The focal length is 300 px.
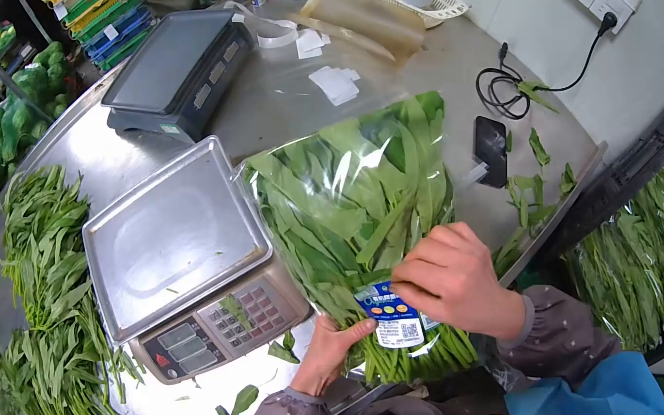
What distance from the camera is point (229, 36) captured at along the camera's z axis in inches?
23.45

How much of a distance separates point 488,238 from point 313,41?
850 millimetres

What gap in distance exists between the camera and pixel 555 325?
0.670ft

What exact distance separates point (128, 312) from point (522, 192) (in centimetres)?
79.0

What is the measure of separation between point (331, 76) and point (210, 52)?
0.289 meters

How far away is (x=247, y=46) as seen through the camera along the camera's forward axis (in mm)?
663

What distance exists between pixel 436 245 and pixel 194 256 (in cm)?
35.5

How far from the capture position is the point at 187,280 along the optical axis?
40.9cm

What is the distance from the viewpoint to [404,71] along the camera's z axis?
681 millimetres

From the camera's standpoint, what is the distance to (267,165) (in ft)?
0.992

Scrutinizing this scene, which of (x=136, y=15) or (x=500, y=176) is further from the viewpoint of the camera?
(x=136, y=15)

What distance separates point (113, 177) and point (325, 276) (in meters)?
0.652

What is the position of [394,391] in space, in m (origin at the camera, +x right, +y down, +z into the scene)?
(0.095, 0.287, 0.393)

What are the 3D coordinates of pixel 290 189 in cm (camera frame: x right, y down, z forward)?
(-4.1, -1.8, 29.6)

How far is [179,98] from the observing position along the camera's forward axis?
515 millimetres

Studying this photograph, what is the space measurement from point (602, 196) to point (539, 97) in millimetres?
361

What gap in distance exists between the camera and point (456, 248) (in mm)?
243

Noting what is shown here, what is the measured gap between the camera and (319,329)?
13.72 inches

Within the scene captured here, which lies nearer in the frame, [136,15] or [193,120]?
[193,120]

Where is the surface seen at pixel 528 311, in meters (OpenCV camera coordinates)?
(0.189, 0.101, 0.228)
